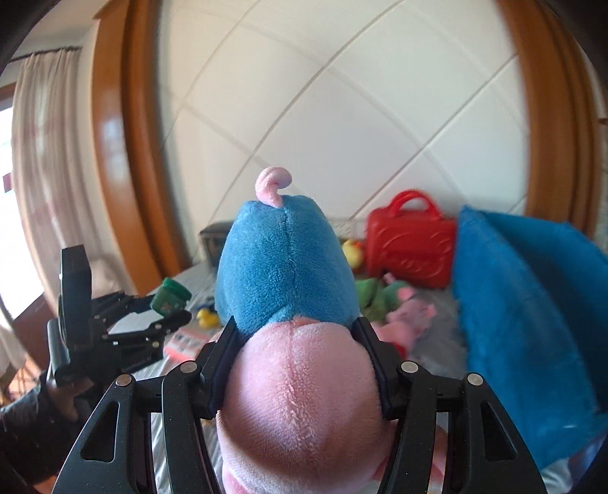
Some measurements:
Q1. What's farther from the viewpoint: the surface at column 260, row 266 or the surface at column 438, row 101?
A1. For the surface at column 260, row 266 versus the surface at column 438, row 101, the deeper object is the surface at column 438, row 101.

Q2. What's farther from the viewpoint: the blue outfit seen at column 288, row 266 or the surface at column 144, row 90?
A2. For the blue outfit seen at column 288, row 266 versus the surface at column 144, row 90, the deeper object is the surface at column 144, row 90.

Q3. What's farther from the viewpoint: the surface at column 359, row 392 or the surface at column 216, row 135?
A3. For the surface at column 359, row 392 versus the surface at column 216, row 135, the deeper object is the surface at column 216, row 135.

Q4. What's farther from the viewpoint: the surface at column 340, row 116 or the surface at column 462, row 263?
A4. For the surface at column 340, row 116 versus the surface at column 462, row 263, the deeper object is the surface at column 340, row 116.

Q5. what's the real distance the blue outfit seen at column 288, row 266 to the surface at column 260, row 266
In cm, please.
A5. Measured point to point, the blue outfit seen at column 288, row 266 and the surface at column 260, row 266 are 1.3cm apart.

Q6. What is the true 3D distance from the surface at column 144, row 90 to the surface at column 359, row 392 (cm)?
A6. The surface at column 359, row 392 lies at a distance from the surface at column 144, row 90 of about 116.1cm.

